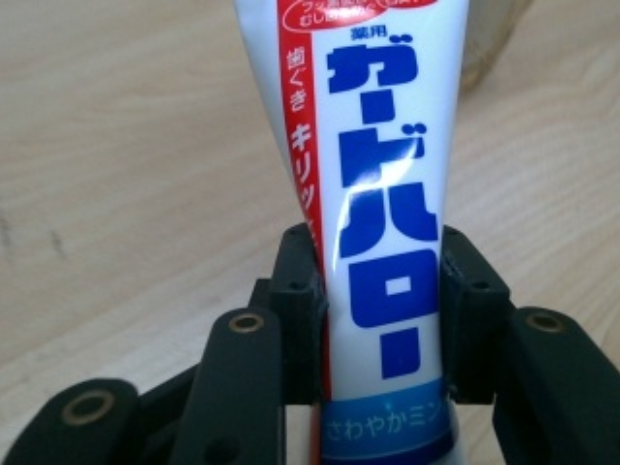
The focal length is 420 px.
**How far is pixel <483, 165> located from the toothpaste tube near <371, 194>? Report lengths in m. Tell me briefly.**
Around 0.151 m, point to point.

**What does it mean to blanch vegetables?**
Boil briefly, then cool in ice water

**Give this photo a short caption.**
Gripper holding a Japanese toothpaste tube

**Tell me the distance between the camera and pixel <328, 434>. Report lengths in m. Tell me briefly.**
Estimated at 0.085 m.

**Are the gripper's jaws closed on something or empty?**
They are closed around a tube.

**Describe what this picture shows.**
A black gripper is holding a white, blue and red tube with Japanese writing above a light wood-grain surface.

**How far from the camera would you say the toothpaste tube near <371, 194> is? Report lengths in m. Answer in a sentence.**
I'd say 0.088 m.

